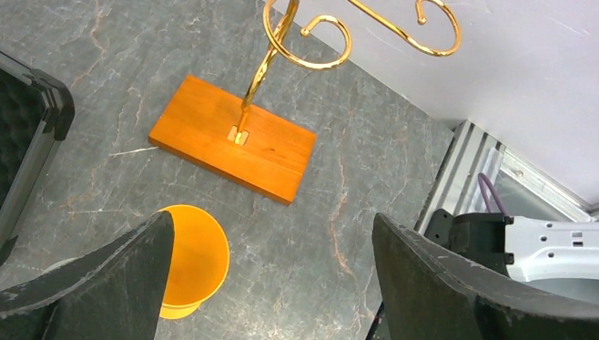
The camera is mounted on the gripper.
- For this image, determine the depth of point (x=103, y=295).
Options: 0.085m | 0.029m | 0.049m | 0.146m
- 0.085m
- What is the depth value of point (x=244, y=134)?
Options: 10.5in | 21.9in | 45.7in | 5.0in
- 21.9in
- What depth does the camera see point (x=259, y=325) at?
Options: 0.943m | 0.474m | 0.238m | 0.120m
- 0.474m
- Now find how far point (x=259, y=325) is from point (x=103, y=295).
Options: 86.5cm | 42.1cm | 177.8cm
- 42.1cm
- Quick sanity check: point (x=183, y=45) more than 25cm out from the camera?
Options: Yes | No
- Yes
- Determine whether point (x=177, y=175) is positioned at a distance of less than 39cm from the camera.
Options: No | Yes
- No
